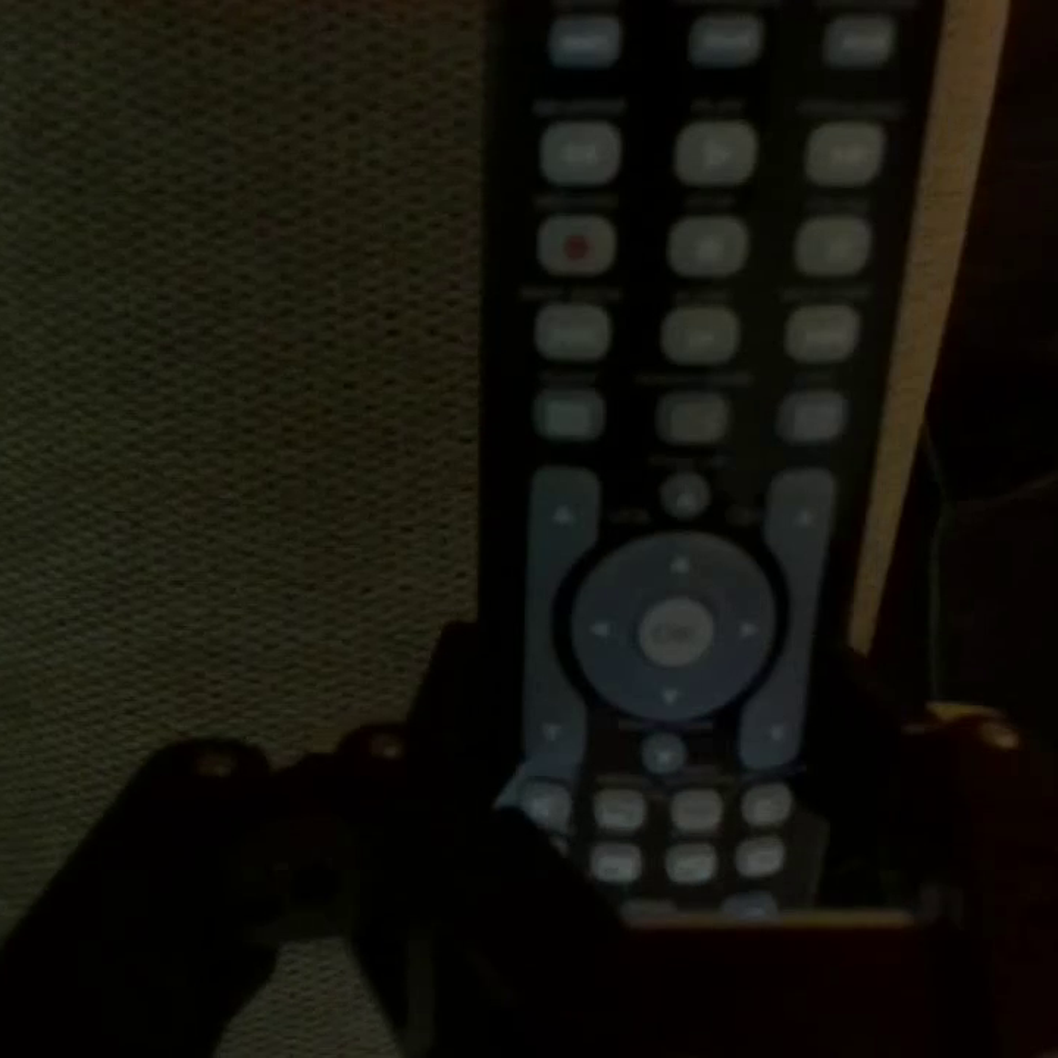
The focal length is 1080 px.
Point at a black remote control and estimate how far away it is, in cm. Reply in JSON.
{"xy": [707, 127], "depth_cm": 12.2}
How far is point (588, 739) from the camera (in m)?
0.150
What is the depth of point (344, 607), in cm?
21.4
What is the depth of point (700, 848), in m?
0.156
